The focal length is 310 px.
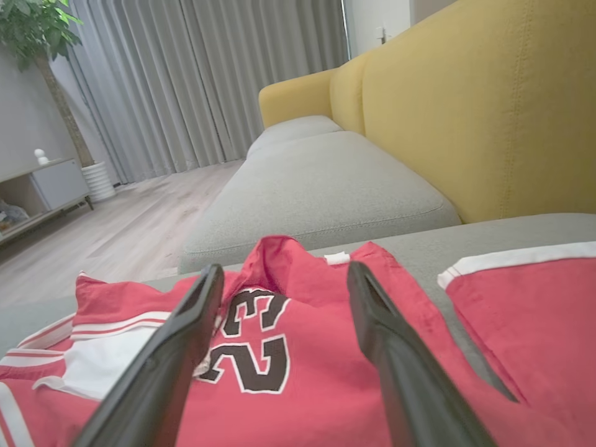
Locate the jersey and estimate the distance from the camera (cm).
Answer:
[280,385], 18.8 cm

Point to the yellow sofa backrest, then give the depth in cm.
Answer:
(504,112), 47.5 cm

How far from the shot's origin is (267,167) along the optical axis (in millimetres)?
966

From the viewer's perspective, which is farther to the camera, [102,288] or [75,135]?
[75,135]

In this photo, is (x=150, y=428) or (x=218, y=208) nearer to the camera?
(x=150, y=428)

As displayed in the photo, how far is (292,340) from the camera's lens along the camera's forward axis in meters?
0.21

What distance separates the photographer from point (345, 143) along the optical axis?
1136mm

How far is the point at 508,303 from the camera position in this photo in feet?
0.67

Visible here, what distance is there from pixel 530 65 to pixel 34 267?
2.27 meters

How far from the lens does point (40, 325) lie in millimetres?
344

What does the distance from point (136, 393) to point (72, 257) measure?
2048 millimetres

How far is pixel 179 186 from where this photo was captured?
285.3 cm

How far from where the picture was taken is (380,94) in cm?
112.6

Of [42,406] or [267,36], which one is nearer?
[42,406]

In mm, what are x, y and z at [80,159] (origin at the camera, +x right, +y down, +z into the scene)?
(-2126, -632, 2899)

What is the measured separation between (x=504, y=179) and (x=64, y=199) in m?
2.93

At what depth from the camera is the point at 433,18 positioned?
29.33 inches

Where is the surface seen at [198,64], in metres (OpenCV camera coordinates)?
(-1.043, -1.670, 3.274)

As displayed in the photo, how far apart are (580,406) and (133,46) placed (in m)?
4.07
